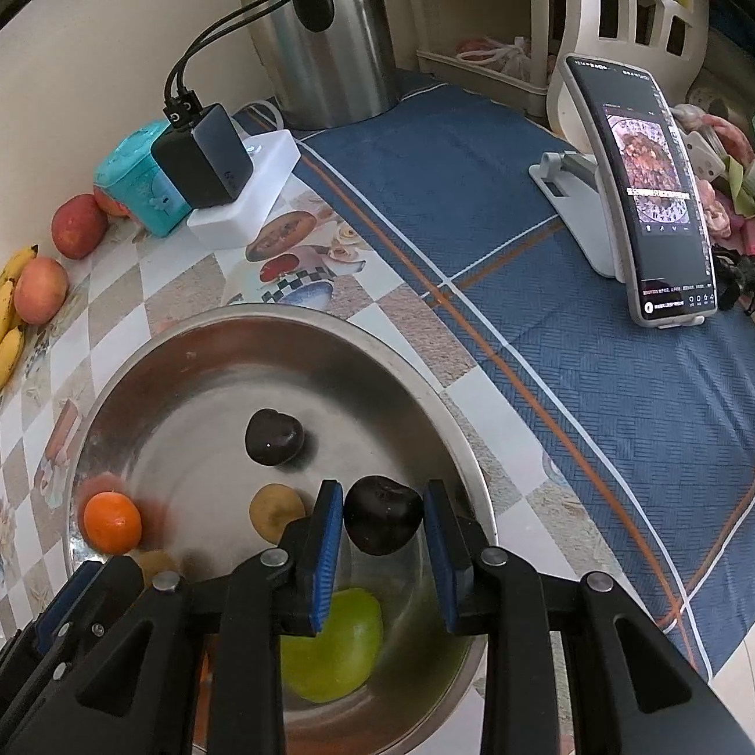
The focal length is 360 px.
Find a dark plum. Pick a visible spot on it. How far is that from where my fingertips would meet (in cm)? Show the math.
Where the fingertips would meet: at (382, 497), depth ≈ 12.9 cm
Dark plum: at (383, 514), depth ≈ 12.3 cm
Forward = object depth - fingertip depth = 12.3 - 12.9 = -0.6 cm
Right of the fingertips ≈ 0.0 cm
Down from the fingertips ≈ 0.5 cm
Distance = sqrt(forward^2 + right^2 + down^2) = sqrt((-0.6)^2 + 0.0^2 + 0.5^2) = 0.8 cm
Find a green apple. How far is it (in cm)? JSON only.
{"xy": [335, 645], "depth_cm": 10.8}
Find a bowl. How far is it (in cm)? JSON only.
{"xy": [288, 326], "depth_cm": 15.6}
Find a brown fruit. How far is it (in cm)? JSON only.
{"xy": [275, 511], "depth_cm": 13.8}
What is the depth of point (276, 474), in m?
0.17
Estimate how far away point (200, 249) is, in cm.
23.1
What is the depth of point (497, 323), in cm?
17.3
